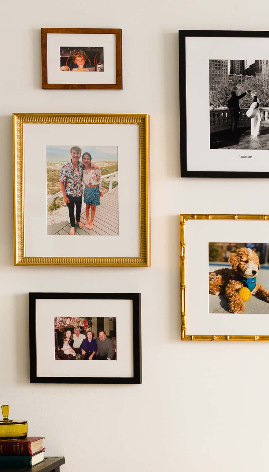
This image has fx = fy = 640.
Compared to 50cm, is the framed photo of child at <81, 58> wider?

Nope.

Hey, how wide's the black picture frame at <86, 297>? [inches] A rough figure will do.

12in.

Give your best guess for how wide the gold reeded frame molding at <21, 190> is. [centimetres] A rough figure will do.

39cm.

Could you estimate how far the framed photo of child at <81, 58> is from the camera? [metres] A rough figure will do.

1.81m.

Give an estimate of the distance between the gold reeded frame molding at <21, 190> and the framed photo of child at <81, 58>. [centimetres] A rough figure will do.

41cm.

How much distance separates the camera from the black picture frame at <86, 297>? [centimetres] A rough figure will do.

181cm.

